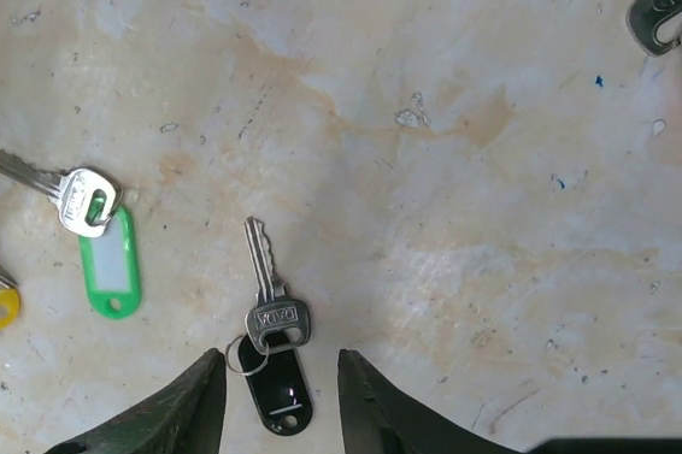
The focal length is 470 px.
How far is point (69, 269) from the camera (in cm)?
19.0
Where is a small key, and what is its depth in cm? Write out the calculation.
Pixel: (72, 189)
Edges: (14, 155), (110, 219)
Apparent size = √((110 − 14)² + (219 − 155)²) = 115 px
Physical size ≈ 4.4 cm
Depth = focal length × physical size ÷ apparent size = 470 × 4.4 ÷ 115 = 18.0 cm
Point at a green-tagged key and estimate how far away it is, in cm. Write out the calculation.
Pixel: (110, 259)
Edges: (106, 231), (118, 318)
Apparent size = √((118 − 106)² + (318 − 231)²) = 88 px
Physical size ≈ 3.5 cm
Depth = focal length × physical size ÷ apparent size = 470 × 3.5 ÷ 88 = 18.7 cm
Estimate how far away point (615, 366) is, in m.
0.182
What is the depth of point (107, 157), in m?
0.176
